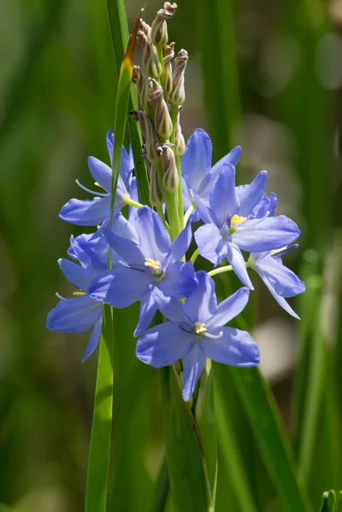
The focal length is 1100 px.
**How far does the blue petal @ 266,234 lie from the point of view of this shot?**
Depth: 270 mm.

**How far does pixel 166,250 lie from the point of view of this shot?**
Depth: 264 mm.

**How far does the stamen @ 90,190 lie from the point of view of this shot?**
Depth: 294 mm.

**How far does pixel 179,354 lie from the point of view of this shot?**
Depth: 260 mm.

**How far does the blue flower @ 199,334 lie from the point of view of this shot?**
Depth: 265 mm.

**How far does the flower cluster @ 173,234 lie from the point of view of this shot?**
Depth: 275 mm.

